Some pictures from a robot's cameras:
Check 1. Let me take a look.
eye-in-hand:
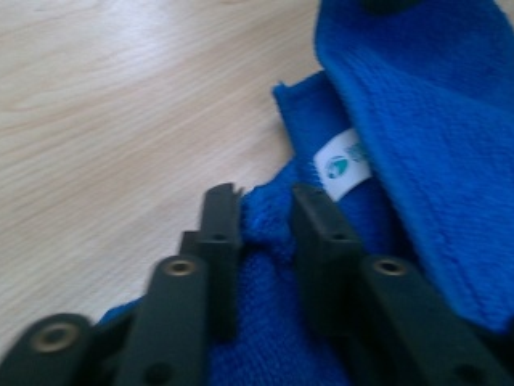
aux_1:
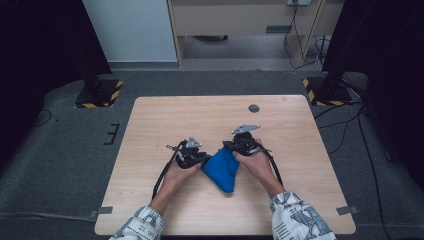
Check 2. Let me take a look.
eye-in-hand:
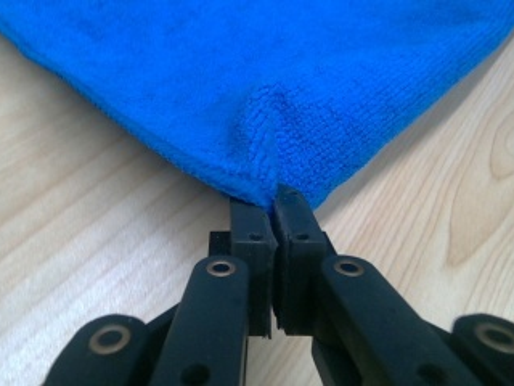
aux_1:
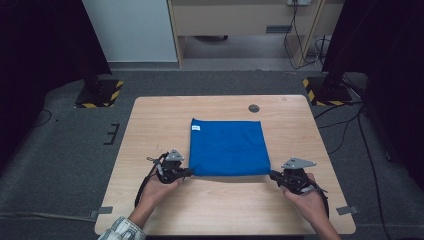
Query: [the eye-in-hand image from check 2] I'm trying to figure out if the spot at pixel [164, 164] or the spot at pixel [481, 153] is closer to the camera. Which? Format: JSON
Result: {"result": "spot at pixel [164, 164]"}
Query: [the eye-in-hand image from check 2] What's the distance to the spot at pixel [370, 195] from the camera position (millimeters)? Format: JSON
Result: {"result_mm": 154}
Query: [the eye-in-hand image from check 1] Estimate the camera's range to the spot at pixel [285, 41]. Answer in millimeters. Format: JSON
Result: {"result_mm": 173}
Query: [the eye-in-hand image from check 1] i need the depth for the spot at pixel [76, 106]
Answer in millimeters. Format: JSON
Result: {"result_mm": 131}
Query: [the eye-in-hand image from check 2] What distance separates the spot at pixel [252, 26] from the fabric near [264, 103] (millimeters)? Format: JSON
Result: {"result_mm": 60}
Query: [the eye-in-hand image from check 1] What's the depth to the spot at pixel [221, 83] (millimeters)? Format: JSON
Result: {"result_mm": 151}
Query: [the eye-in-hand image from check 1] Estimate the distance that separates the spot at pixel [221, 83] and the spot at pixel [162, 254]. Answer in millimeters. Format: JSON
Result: {"result_mm": 81}
